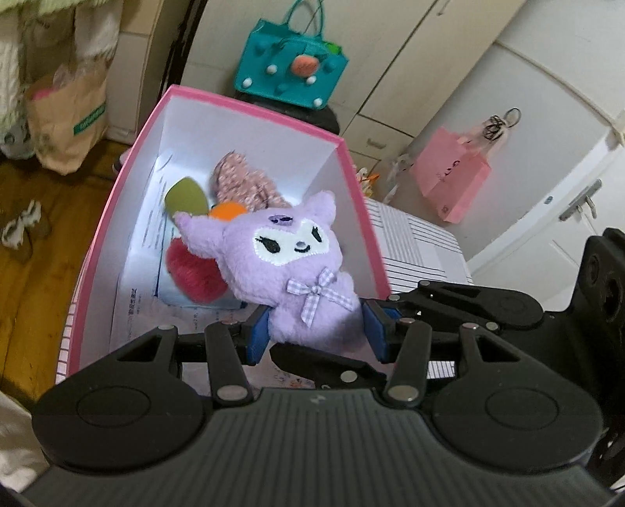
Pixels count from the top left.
nearer of the point at (155,101) and the point at (225,163) = The point at (225,163)
nearer of the point at (77,236) and the point at (384,67) = The point at (77,236)
nearer of the point at (558,152) and the point at (515,288) = The point at (558,152)
sensor-to-point at (382,352) distance = 10 cm
real distance the point at (77,236) to the point at (558,152) = 159 cm
